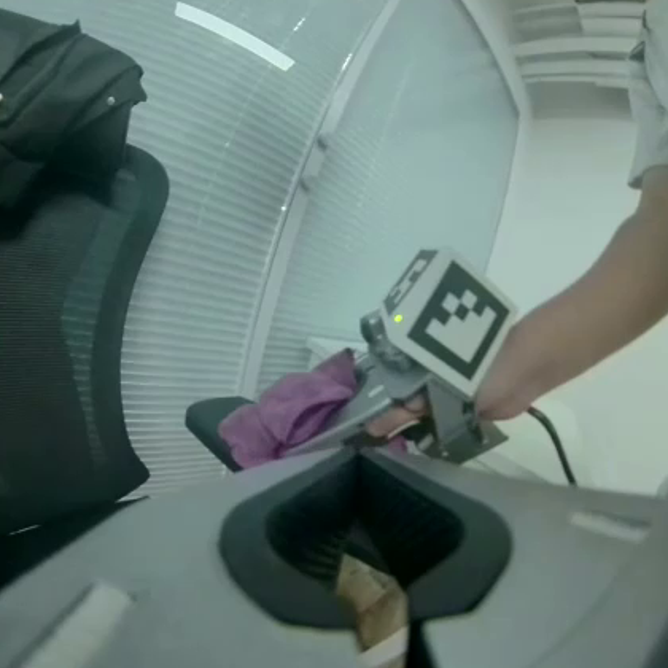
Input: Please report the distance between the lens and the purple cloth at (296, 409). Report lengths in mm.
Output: I'd estimate 156 mm.
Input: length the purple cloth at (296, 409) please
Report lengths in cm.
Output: Somewhere around 11.4 cm.
